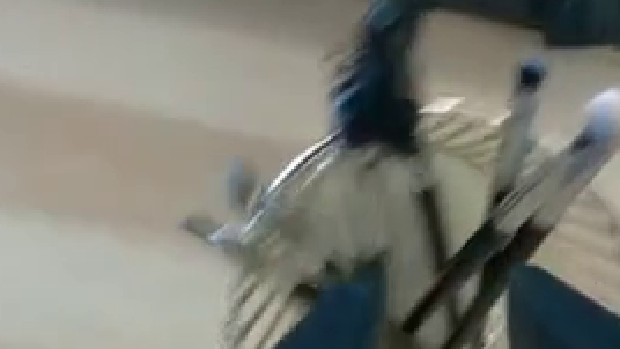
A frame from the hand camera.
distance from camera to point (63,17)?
9.3 inches
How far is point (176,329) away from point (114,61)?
3.3 inches
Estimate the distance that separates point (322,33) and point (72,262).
4.1 inches
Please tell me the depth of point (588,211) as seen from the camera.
8.2 inches
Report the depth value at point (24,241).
9.4 inches
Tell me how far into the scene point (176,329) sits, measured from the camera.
9.1 inches
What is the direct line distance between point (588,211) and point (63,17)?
6.6 inches
